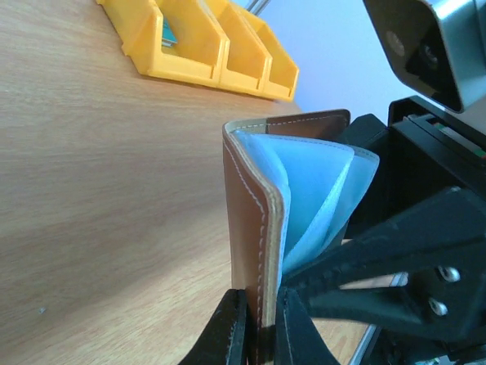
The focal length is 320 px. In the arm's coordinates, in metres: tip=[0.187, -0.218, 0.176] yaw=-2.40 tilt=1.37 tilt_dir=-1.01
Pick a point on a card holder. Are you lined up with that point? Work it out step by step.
Card holder: at (280, 180)
Going straight down, the gripper lands: below the image
Offset right in the image ≈ -0.022 m
Offset up in the image ≈ 0.013 m
Image right, in the arm's axes = (cos(yaw), sin(yaw)) = (cos(-2.40), sin(-2.40)) = (-0.737, -0.675)
Image up, in the arm's axes = (-sin(yaw), cos(yaw)) = (0.675, -0.737)
Move = offset right * image right + offset up * image up = -0.022 * (-0.737, -0.675) + 0.013 * (0.675, -0.737) = (0.025, 0.005) m
New position = tip + move = (0.187, -0.218) + (0.025, 0.005) = (0.212, -0.213) m
Distance to move = sqrt(0.025^2 + 0.005^2) = 0.025 m
Lined up (within 0.02 m)? 0.025 >= 0.02, so no
